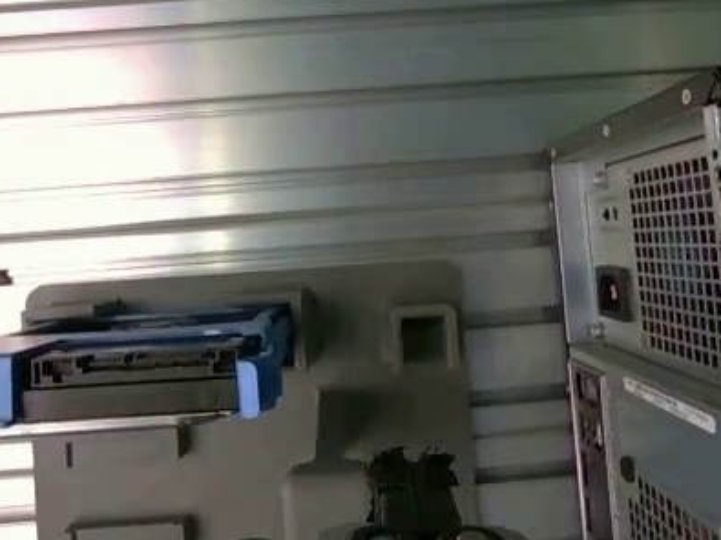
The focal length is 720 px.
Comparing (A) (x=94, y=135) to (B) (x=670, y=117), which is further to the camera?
(A) (x=94, y=135)

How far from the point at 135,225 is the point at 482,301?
18.1 cm

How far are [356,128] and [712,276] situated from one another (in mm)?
190

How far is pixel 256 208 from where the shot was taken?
368 mm

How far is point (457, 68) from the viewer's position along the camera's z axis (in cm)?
36.8

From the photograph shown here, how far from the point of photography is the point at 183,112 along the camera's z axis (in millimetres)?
365

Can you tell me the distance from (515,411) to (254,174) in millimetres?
180

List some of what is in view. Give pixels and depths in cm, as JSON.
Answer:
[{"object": "disk", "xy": [83, 382], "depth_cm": 21.4}, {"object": "grey plastic holder", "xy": [360, 398], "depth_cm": 36.7}]

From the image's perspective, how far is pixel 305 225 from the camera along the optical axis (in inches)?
14.53

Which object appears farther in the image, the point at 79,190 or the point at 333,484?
the point at 79,190

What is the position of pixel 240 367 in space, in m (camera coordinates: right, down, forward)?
(-0.034, 0.027, 0.207)

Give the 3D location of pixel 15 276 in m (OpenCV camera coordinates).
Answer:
(-0.176, 0.003, 0.367)

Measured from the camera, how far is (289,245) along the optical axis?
369mm

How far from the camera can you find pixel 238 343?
0.22 metres

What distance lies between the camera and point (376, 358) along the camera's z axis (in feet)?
1.20

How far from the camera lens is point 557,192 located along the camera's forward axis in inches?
14.23

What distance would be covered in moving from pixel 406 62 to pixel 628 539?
0.799ft
